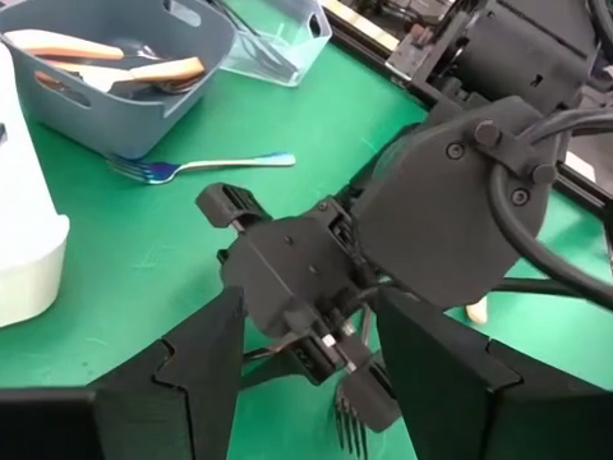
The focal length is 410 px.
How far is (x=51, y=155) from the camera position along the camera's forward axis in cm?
33.6

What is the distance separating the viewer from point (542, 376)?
2.53 inches

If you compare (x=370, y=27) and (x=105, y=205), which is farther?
(x=370, y=27)

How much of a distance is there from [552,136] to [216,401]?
0.140 metres

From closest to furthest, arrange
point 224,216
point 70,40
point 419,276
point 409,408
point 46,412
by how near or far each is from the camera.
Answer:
point 46,412 → point 409,408 → point 419,276 → point 224,216 → point 70,40

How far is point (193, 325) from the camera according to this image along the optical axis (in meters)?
0.080

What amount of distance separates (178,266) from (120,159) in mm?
113

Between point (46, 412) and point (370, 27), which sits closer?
point (46, 412)

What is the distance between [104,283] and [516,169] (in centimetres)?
27.0

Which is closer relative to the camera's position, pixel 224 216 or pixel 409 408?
pixel 409 408

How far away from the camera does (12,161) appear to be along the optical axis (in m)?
0.300

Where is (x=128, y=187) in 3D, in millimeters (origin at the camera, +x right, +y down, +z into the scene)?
(-156, -38, 351)

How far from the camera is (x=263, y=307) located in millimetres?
200

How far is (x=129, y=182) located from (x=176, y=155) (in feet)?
0.198

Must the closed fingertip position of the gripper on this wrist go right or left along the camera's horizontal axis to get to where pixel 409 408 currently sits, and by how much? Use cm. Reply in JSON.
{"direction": "right", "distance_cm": 2.0}

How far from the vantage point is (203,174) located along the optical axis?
397mm

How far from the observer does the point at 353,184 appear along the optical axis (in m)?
0.243

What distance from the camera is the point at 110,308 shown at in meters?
0.283

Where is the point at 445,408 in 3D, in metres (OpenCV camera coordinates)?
(0.024, 0.031, 0.074)

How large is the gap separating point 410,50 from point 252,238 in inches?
26.95

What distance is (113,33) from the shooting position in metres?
0.430

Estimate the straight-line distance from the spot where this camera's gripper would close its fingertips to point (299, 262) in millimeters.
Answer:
97

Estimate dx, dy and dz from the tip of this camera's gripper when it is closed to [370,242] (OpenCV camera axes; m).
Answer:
(0.023, -0.015, 0.051)

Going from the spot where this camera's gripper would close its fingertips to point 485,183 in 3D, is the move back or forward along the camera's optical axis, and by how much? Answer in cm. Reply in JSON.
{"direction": "forward", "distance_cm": 4.3}

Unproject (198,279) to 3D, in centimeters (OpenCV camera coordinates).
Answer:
(-8.7, 4.0, 32.7)

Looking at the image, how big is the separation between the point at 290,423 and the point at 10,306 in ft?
0.644

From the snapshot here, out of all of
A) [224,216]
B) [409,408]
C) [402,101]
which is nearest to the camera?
[409,408]
